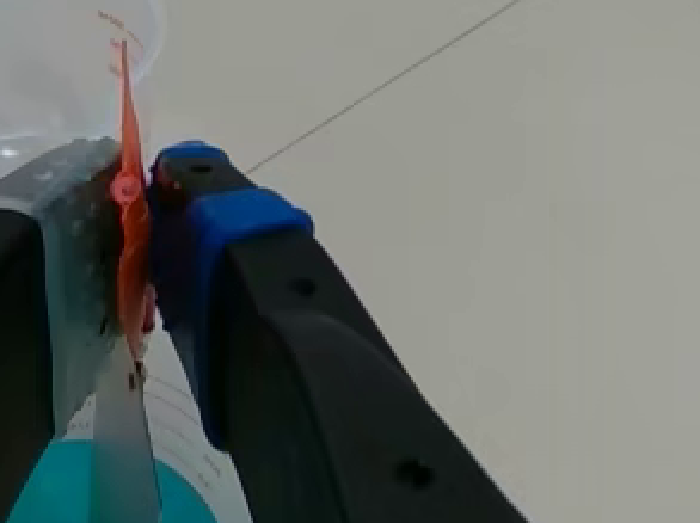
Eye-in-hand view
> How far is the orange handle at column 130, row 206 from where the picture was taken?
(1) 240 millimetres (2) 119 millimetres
2
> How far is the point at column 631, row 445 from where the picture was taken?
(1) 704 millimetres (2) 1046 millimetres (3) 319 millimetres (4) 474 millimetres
3
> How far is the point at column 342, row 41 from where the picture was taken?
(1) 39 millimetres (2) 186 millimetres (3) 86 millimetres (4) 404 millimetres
4
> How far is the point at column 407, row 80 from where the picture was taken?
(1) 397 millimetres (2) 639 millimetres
1
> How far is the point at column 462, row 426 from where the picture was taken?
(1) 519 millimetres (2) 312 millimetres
2
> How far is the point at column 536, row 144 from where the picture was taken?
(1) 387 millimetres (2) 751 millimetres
1
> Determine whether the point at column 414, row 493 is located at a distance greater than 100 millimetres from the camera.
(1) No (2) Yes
1
